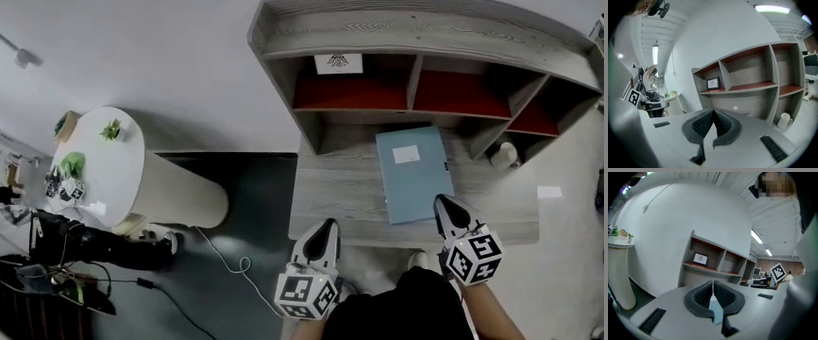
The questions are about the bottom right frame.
depth order the spot at (673,248) vs the spot at (725,213) - farther: spot at (725,213)
depth order the spot at (680,247) vs the spot at (721,276) - farther: spot at (721,276)
depth order the spot at (744,264) vs the spot at (732,277) - farther: spot at (732,277)
the spot at (683,215) observed depth (centimeters): 42.1
real distance the spot at (683,215) to the spot at (721,276) (centimeters): 86.6
est. distance the spot at (680,247) to the spot at (673,248) (centimeters): 7.8
